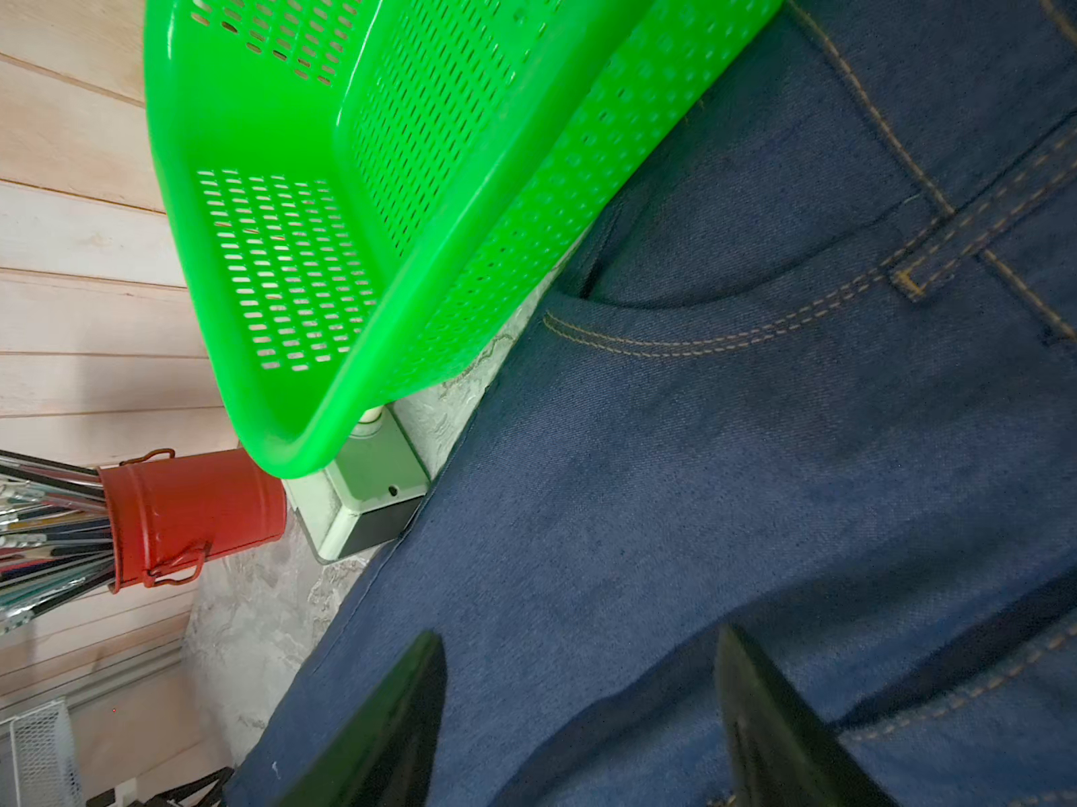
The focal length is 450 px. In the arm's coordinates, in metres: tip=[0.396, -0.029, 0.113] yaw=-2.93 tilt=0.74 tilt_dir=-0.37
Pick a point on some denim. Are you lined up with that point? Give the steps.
Denim: at (866, 410)
Where the gripper would land if it went straight down: (738, 527)
Error right in the image ≈ 0.038 m
Error up in the image ≈ 0.044 m
Image right, in the arm's axes = (cos(yaw), sin(yaw)) = (cos(-2.93), sin(-2.93)) = (-0.978, -0.210)
Image up, in the arm's axes = (-sin(yaw), cos(yaw)) = (0.210, -0.978)
Move = error right × image right + error up × image up = 0.038 × (-0.978, -0.210) + 0.044 × (0.210, -0.978) = (-0.028, -0.051) m
Target = tip + move = (0.396, -0.029) + (-0.028, -0.051) = (0.368, -0.080) m
Distance to move = √((-0.028)² + (-0.051)²) = 0.058 m
Lined up (within 0.02 m)? 0.058 ≥ 0.02, so no
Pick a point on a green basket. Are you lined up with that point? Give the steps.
Green basket: at (395, 149)
Where the gripper would land if it went straight down: (738, 527)
Error right in the image ≈ -0.208 m
Error up in the image ≈ 0.175 m
Image right, in the arm's axes = (cos(yaw), sin(yaw)) = (cos(-2.93), sin(-2.93)) = (-0.978, -0.210)
Image up, in the arm's axes = (-sin(yaw), cos(yaw)) = (0.210, -0.978)
Move = error right × image right + error up × image up = -0.208 × (-0.978, -0.210) + 0.175 × (0.210, -0.978) = (0.240, -0.127) m
Target = tip + move = (0.396, -0.029) + (0.240, -0.127) = (0.636, -0.156) m
Distance to move = √(0.240² + (-0.127)²) = 0.272 m
Lined up (within 0.02 m)? 0.272 ≥ 0.02, so no
